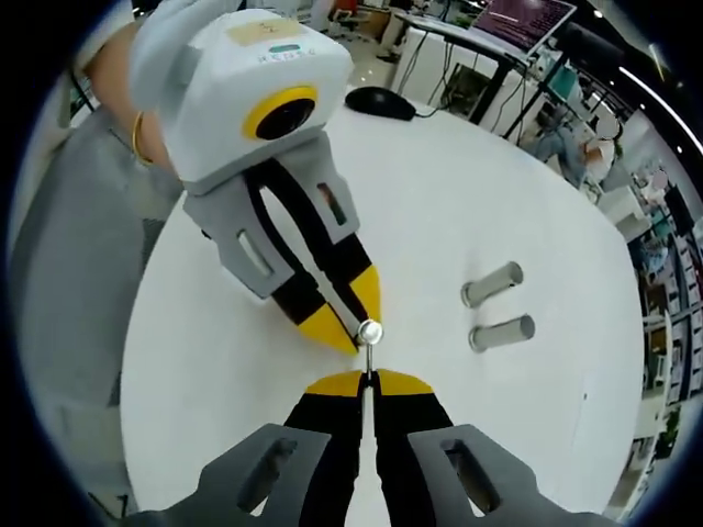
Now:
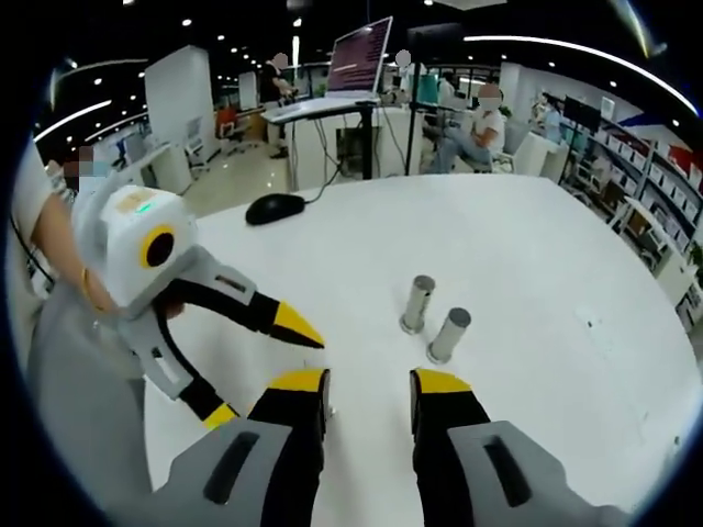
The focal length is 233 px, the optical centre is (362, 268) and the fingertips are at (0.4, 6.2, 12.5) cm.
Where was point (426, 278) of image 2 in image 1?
[519, 269]
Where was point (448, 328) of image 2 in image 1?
[510, 328]
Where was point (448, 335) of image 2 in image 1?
[505, 334]
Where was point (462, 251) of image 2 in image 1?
[539, 254]
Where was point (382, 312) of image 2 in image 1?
[450, 272]
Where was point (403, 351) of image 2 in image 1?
[452, 320]
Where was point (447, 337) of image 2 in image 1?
[502, 334]
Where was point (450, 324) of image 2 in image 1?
[516, 327]
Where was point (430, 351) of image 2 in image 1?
[473, 333]
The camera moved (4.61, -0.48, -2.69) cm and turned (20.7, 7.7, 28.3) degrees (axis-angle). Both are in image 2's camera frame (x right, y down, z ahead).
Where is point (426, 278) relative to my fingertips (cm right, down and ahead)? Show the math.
Same point in image 1: (519, 269)
Lens distortion: too large to triangulate
Depth by eye ≈ 19.5 cm
Right of the camera = (x - centre x) · depth / focal length = (426 - 362) · 19.5 / 233 = 5.4 cm
Down from the camera = (y - centre y) · depth / focal length = (278 - 268) · 19.5 / 233 = 0.8 cm
Offset = (right, down, depth) - fingertips = (5.4, 0.8, 19.5) - (0.4, 6.2, 12.5) = (5.0, -5.4, 7.0) cm
Is that point where the fingertips would close? no
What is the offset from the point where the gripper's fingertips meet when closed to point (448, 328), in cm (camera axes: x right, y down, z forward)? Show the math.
Same point in image 1: (510, 328)
Lens distortion: too large to triangulate
Depth by eye ≈ 17.0 cm
Right of the camera ≈ 6.7 cm
Down from the camera ≈ 4.7 cm
Offset = (right, down, depth) - fingertips = (6.7, 4.7, 17.0) - (0.4, 6.2, 12.5) = (6.3, -1.5, 4.5) cm
Is that point where the fingertips would close? no
